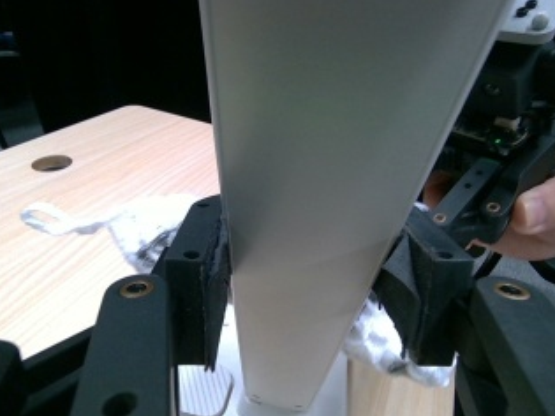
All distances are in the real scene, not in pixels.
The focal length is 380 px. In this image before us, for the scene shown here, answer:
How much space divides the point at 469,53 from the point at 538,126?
17.0 cm

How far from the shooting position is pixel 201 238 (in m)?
0.08

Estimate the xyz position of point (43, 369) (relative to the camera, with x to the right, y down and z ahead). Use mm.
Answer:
(-38, 26, 61)

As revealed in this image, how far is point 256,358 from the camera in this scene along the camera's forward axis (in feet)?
0.58

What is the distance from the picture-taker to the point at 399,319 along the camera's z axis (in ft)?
0.29

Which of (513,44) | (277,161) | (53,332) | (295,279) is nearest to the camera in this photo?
(277,161)

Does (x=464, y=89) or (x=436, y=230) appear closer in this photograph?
(x=464, y=89)

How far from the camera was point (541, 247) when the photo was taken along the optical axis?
9.59 inches

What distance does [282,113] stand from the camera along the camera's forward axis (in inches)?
2.51

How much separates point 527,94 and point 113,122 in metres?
0.62

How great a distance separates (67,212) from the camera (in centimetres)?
41.6

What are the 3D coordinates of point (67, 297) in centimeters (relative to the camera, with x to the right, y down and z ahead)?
(-17.7, 7.5, 31.8)

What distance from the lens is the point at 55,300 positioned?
0.31 metres

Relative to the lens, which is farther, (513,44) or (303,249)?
(513,44)

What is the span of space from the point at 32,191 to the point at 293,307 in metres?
0.44

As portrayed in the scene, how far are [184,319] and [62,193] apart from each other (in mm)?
444

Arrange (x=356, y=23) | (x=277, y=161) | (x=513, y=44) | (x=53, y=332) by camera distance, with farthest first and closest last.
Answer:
(x=53, y=332), (x=513, y=44), (x=277, y=161), (x=356, y=23)

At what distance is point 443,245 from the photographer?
3.18 inches

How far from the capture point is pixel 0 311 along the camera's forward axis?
0.980 feet

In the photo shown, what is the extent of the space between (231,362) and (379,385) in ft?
0.36

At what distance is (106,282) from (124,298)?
0.30 metres

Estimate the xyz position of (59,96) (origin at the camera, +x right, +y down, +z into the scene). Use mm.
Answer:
(-824, -422, 1417)
